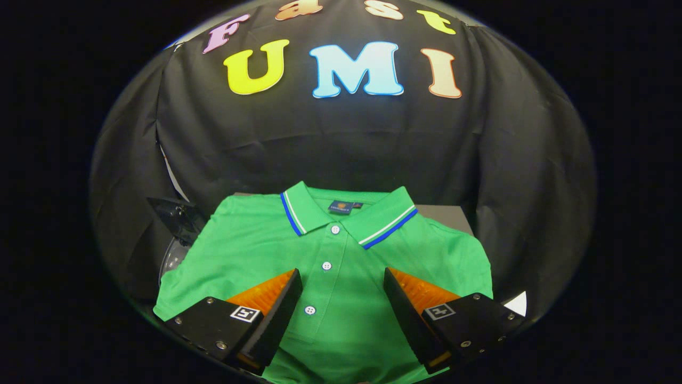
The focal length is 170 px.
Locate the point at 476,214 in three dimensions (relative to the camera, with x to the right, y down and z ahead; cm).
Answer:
(63.3, 8.6, 67.2)

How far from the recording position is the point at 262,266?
0.15m

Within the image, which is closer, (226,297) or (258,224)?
(226,297)

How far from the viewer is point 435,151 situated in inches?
26.11

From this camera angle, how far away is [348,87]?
0.54m

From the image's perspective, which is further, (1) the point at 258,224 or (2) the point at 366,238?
(1) the point at 258,224

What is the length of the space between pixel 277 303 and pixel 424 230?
158mm

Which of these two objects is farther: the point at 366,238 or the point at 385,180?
the point at 385,180

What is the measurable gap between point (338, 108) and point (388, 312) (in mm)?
713

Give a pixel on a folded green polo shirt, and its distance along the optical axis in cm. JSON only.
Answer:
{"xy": [250, 250], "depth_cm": 16.7}

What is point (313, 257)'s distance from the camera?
0.532 ft

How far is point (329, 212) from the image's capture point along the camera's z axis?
0.22 metres

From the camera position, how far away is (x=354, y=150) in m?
0.71

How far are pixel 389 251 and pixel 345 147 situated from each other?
62.4cm

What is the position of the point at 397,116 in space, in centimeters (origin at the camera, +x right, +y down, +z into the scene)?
(20.4, -37.0, 59.0)

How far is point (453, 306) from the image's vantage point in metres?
0.06

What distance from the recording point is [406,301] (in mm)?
88

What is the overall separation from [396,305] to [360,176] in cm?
71.2
